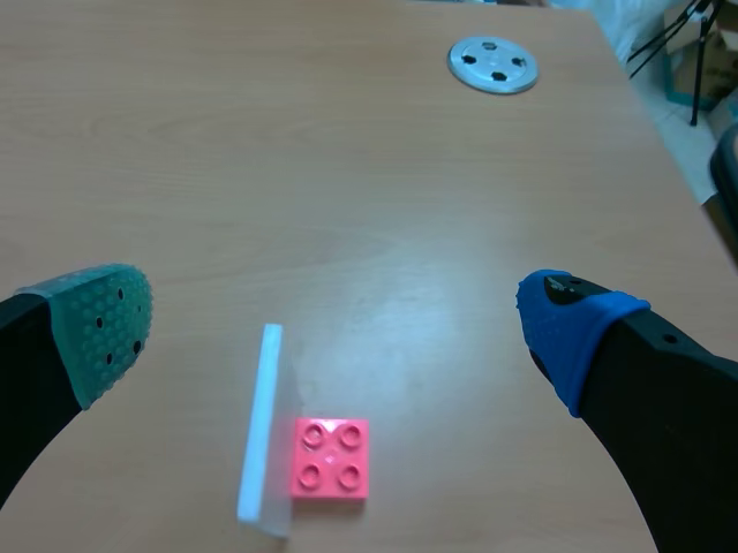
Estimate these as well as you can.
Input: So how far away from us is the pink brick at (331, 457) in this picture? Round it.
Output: The distance from the camera to the pink brick at (331, 457) is 20 cm.
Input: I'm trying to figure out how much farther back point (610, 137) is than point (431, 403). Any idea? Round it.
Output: Behind point (431, 403), at a greater camera distance, sits point (610, 137), by 12 cm.
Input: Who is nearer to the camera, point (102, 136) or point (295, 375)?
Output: Of point (102, 136) and point (295, 375), the one in front from the camera's view is point (295, 375).
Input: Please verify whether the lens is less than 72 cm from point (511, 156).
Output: yes
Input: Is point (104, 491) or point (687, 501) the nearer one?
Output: When point (104, 491) and point (687, 501) are compared by distance to the camera, the closer is point (687, 501).
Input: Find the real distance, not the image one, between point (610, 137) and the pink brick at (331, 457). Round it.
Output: From point (610, 137) to the pink brick at (331, 457) it is 31 cm.
